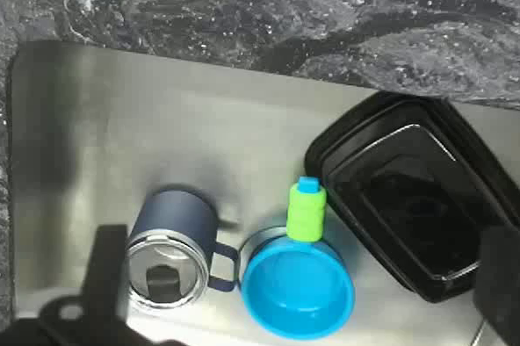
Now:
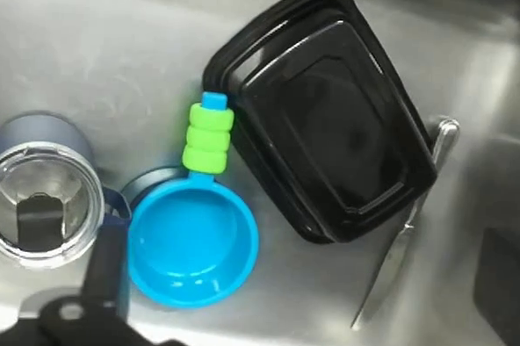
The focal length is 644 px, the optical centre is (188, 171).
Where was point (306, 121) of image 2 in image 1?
[386, 205]
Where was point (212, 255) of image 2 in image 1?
[319, 299]
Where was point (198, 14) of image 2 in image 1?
[297, 110]
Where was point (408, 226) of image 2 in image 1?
hidden
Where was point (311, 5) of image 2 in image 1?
[393, 104]
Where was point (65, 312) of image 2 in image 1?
on the gripper
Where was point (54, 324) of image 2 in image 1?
on the gripper
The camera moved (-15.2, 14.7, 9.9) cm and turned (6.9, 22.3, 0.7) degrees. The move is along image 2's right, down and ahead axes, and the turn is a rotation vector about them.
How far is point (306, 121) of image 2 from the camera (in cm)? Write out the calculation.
Match in image 1: (386, 205)
Lens distortion: small
Corrected for the turn = (386, 205) rotated by (-6.9, -22.3, -0.7) degrees = (131, 281)
Parallax in x = 131 - 306 = -175 px
Pixels from centre = 131 - 188 = -57 px
Depth = (focal length · move right - pixels from centre · move ahead) / parallax = (644 · (-15.2) - (-57) · 9.9) / (-175) = (-9788.8 - (-564.3)) / (-175) = -9224.5 / (-175) = 52.7 cm
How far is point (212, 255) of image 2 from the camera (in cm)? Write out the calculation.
Match in image 1: (319, 299)
Lens distortion: small
Corrected for the turn = (319, 299) rotated by (-6.9, -22.3, -0.7) degrees = (67, 382)
Parallax in x = 67 - 212 = -145 px
Pixels from centre = 67 - 188 = -121 px
Depth = (focal length · move right - pixels from centre · move ahead) / parallax = (644 · (-15.2) - (-121) · 9.9) / (-145) = (-9788.8 - (-1197.9)) / (-145) = -8590.9 / (-145) = 59.2 cm
